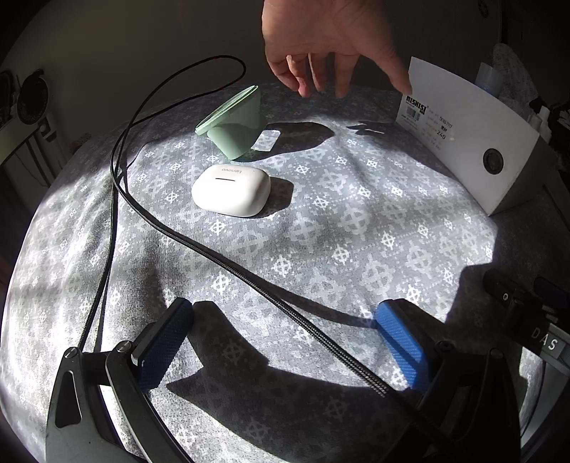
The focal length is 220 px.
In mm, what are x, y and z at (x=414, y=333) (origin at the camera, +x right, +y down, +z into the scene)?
(54, 38, 72)

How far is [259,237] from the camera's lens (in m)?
0.132

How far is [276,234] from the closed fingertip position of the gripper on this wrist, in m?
0.038

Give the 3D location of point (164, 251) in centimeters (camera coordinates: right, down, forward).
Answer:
(-7.2, 0.8, 12.6)

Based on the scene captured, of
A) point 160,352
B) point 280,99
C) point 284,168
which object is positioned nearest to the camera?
point 160,352

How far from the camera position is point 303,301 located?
10.8cm

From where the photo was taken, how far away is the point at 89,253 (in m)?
0.128

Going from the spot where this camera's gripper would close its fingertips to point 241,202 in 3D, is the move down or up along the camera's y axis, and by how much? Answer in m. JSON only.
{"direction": "up", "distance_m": 0.057}

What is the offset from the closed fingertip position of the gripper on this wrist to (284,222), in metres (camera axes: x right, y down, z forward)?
(0.003, -0.046, 0.008)

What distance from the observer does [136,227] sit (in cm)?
13.8

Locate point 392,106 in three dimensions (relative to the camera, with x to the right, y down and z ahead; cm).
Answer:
(19.2, -22.6, 29.2)

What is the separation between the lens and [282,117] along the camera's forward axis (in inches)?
9.18

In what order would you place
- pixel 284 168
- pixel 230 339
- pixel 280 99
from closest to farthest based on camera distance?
1. pixel 230 339
2. pixel 284 168
3. pixel 280 99

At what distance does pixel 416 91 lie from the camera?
20.3 centimetres

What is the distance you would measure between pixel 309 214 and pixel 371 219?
0.143 ft

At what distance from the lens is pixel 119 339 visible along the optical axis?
0.090 m

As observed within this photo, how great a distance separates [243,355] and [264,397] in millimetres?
22

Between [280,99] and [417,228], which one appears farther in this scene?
[280,99]

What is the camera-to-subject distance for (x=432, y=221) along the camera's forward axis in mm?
142

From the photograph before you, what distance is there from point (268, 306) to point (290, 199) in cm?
7.6

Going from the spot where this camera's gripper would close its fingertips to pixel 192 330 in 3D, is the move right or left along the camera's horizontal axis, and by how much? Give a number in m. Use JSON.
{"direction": "left", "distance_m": 0.043}

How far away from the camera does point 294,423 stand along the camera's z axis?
72 millimetres

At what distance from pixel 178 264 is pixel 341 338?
9.8 cm

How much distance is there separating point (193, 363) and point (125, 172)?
198 millimetres

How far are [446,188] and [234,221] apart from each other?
0.201 metres

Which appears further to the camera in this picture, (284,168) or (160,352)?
(284,168)
